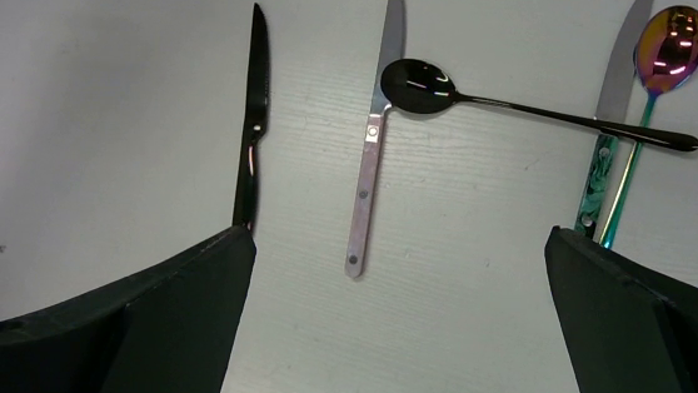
If the teal-handled knife at (618, 83) tows the black spoon at (415, 84) behind it, which way is the pair heading in the image, right or left?
Answer:
Right.
Keeping the teal-handled knife at (618, 83) visible while masking the black knife at (257, 103), from which side of the image should a card slide in: right or left?
Answer:
Left.
Is pulling the black knife at (257, 103) to the right in the photo a way to move it away from the iridescent spoon at (673, 39)?
Answer:
No.
If only the iridescent spoon at (673, 39) can be moved, which way, left or right, should it go in the camera image to line up with the gripper?
Answer:
Left.
